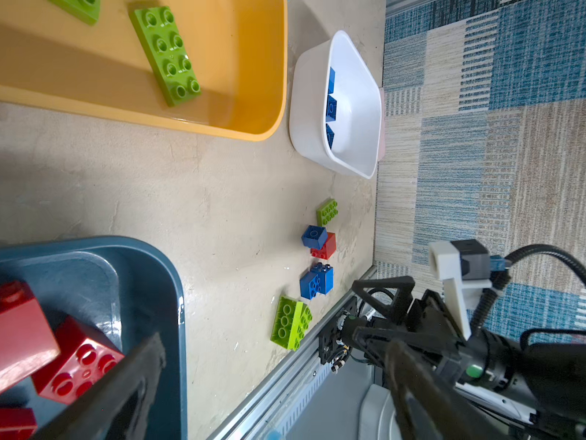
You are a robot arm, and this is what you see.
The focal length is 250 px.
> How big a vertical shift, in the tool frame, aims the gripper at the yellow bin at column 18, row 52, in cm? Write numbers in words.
ten centimetres up
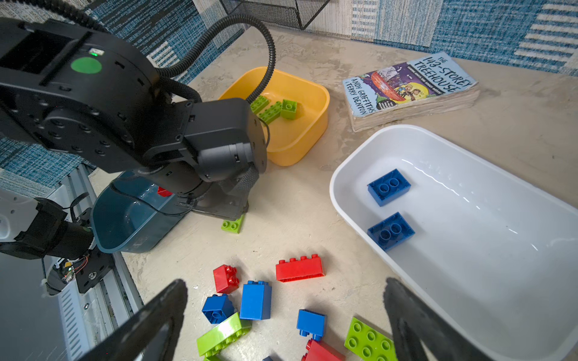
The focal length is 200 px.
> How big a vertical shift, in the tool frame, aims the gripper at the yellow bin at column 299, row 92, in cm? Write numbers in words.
five centimetres up
